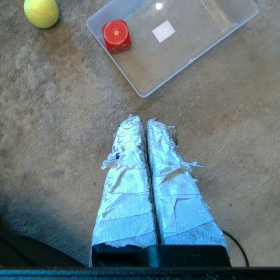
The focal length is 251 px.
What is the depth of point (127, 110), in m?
0.54
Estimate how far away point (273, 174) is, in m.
0.54
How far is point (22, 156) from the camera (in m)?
0.55
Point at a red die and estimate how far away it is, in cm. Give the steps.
Position in the image: (116, 35)
Endpoints: (112, 20), (120, 52)
Span in the image = √((120 − 112)² + (52 − 20)²) = 33 px
Actual span ≈ 6.1 cm
Distance from the camera = focal length × actual span / span in the image = 251 × 6.1 / 33 = 46.4 cm
